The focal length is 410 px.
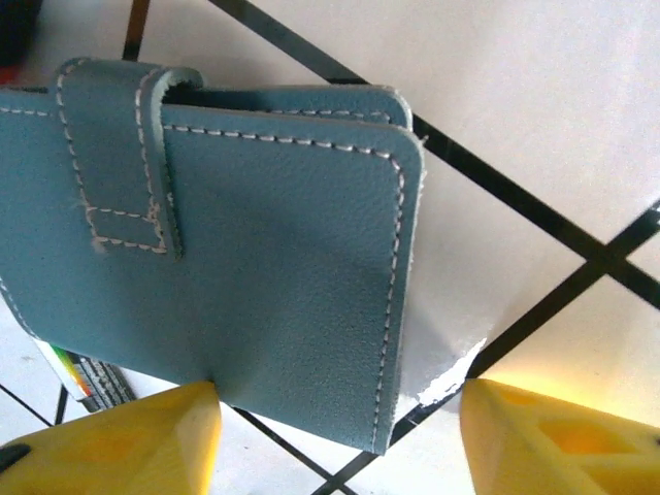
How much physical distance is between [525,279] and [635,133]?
29mm

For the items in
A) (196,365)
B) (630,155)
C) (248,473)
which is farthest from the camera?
(248,473)

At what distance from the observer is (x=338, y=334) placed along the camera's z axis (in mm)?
73

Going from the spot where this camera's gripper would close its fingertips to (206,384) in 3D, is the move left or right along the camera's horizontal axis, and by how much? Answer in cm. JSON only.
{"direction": "left", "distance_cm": 2.9}

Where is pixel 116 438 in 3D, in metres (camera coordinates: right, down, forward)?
(-0.037, 0.033, 0.070)

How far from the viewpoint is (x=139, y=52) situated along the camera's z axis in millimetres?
86

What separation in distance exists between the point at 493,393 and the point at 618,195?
1.66 inches

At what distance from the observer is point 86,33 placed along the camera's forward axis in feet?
0.29

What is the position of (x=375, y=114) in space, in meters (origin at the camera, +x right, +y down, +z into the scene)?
(0.007, -0.021, 0.063)

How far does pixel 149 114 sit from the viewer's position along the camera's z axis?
0.207 feet

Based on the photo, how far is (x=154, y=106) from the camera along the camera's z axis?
0.06 m

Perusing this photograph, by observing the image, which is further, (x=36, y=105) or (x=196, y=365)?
(x=196, y=365)

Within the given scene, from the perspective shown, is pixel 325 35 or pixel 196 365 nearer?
pixel 325 35

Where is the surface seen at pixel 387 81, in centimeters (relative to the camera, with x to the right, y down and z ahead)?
(1.0, -3.0, 7.1)

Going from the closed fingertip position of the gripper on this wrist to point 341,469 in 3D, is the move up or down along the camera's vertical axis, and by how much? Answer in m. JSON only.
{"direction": "down", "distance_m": 0.030}

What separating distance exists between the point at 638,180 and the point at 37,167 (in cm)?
10.6

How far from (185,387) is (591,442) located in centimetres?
7.7

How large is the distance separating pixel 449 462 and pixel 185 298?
77 mm

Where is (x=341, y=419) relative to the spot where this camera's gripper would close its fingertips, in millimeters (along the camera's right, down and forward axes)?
(0, 0, -10)

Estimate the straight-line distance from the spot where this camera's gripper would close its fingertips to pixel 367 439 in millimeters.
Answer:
13

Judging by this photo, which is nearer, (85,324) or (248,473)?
(85,324)

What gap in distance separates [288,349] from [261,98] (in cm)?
4.6

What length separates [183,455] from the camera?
0.241 ft

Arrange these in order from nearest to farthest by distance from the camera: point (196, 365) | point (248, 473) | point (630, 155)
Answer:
point (630, 155), point (196, 365), point (248, 473)

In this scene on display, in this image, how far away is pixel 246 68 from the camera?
3.11 inches

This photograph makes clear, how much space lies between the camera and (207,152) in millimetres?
64

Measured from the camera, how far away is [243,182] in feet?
0.21
